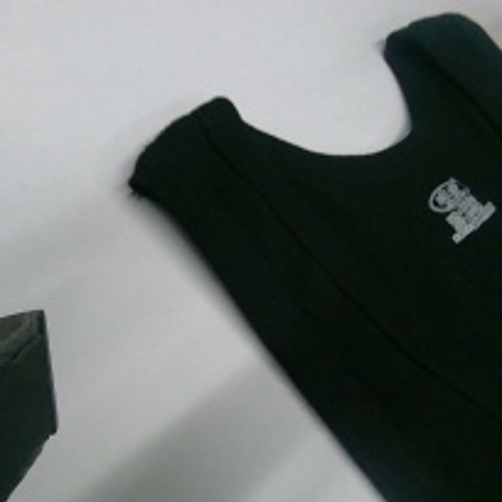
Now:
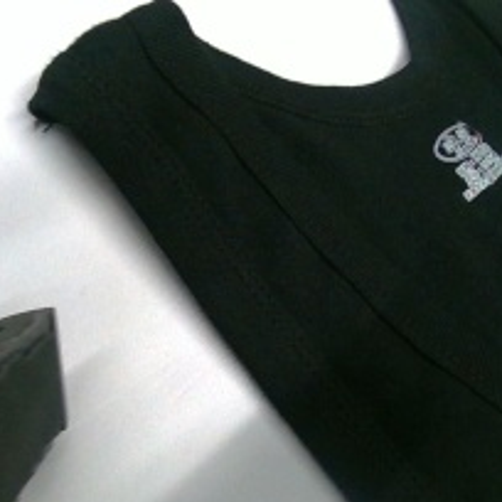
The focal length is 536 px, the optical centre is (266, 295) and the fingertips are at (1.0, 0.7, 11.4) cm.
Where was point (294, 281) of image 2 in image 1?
[317, 306]
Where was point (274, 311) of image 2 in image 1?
[303, 327]
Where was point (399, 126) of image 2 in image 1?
[401, 184]
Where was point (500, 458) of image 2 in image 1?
[473, 437]
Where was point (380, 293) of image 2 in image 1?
[383, 314]
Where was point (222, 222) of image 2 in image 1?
[266, 264]
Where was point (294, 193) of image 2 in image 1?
[317, 240]
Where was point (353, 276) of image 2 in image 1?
[362, 302]
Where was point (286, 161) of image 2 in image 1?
[312, 216]
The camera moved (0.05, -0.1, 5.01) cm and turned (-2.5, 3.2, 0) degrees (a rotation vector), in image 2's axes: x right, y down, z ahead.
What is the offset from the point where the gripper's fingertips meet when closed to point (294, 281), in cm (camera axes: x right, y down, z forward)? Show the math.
In image 1: (317, 306)
Lens distortion: small
Without the rotation = (317, 306) rotated by (2.5, -3.2, 0) degrees = (287, 283)
Parallax in x = 287 - 294 = -7 px, too small to triangulate
Depth by eye ~ 13.2 cm
Right of the camera = (x - centre x) * depth / focal length = (294 - 266) * 13.2 / 536 = 0.7 cm
Down from the camera = (y - centre y) * depth / focal length = (281 - 295) * 13.2 / 536 = -0.3 cm
From the fingertips = (right, down, depth) - fingertips = (0.7, -0.3, 13.2) - (1.0, 0.7, 11.4) = (-0.3, -1.0, 1.8) cm
Between the fingers? no
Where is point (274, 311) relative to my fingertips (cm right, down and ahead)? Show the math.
In image 1: (303, 327)
Lens distortion: small
Without the rotation = (303, 327) rotated by (2.5, -3.2, 0) degrees = (273, 304)
Parallax in y = 304 - 311 = -7 px, too small to triangulate
Depth by eye ~ 12.6 cm
Right of the camera = (x - centre x) * depth / focal length = (274 - 266) * 12.6 / 536 = 0.2 cm
Down from the camera = (y - centre y) * depth / focal length = (311 - 295) * 12.6 / 536 = 0.4 cm
From the fingertips = (right, down, depth) - fingertips = (0.2, 0.4, 12.6) - (1.0, 0.7, 11.4) = (-0.8, -0.3, 1.2) cm
Between the fingers? maybe
